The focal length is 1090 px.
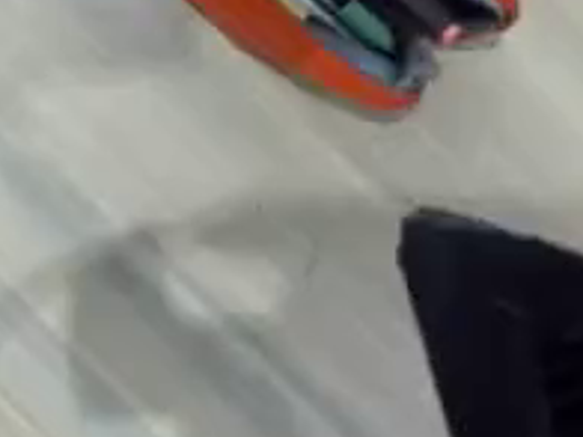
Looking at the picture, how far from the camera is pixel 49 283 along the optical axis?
0.471 metres

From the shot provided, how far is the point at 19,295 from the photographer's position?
18.54 inches

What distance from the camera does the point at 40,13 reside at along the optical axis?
46.1 cm

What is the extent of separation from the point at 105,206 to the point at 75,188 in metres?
0.015

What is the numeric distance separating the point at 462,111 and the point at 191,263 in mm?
134

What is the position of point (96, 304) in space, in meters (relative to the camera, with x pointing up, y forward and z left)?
(-0.038, 0.474, 0.086)

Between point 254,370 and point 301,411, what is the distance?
0.091 feet

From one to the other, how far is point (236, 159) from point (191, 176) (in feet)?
0.069

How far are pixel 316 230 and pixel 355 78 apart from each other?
7.7 centimetres

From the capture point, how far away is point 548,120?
1.584 ft

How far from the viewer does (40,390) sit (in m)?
0.475

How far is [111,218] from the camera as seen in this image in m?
0.471

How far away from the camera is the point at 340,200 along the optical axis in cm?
47.9

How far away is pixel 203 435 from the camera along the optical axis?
48.2cm

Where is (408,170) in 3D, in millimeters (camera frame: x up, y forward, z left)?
(21, 480, -49)

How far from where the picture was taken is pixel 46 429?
477 millimetres

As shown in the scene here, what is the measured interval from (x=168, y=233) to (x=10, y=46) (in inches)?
4.22

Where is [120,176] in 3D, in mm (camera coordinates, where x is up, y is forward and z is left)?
(18, 470, 75)
